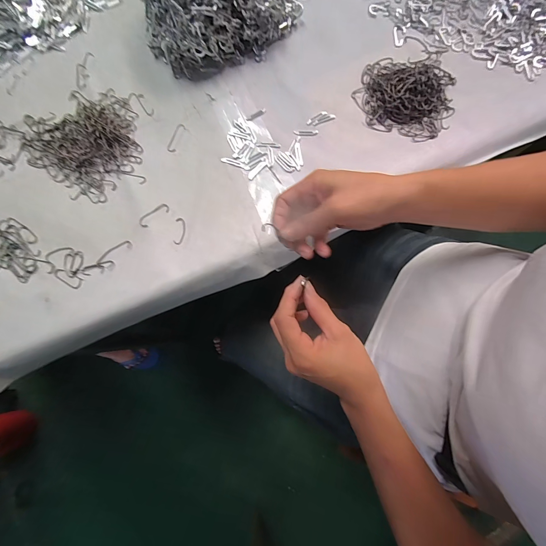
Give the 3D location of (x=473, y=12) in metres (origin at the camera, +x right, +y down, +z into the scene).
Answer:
(0.324, -0.421, 0.457)

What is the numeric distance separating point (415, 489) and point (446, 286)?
21.3 cm

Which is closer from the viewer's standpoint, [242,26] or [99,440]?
[242,26]

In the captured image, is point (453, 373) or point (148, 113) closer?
point (453, 373)

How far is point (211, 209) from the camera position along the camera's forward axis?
393mm

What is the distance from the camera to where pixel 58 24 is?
0.45 meters

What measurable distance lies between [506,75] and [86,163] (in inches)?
25.45

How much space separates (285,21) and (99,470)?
157.4cm

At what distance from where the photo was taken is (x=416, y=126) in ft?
1.36

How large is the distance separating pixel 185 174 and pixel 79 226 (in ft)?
0.53

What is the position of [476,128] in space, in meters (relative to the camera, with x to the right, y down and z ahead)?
(0.304, -0.216, 0.421)

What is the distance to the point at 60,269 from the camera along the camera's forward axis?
0.37 metres

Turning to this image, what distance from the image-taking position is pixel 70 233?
38.3cm

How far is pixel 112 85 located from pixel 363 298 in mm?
502

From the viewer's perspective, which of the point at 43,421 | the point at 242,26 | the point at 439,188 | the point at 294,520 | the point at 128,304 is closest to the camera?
the point at 439,188

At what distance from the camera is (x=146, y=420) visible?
1.32m

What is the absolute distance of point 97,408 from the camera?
123.6 centimetres

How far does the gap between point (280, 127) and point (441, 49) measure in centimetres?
29.1

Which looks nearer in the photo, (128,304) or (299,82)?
(128,304)

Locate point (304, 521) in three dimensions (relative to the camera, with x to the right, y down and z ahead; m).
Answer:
(0.104, 0.832, 0.946)

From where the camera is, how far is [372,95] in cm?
42.3

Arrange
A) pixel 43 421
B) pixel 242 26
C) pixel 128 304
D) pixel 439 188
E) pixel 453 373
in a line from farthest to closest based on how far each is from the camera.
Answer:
pixel 43 421 > pixel 242 26 > pixel 128 304 > pixel 453 373 > pixel 439 188

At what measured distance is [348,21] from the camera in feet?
1.50
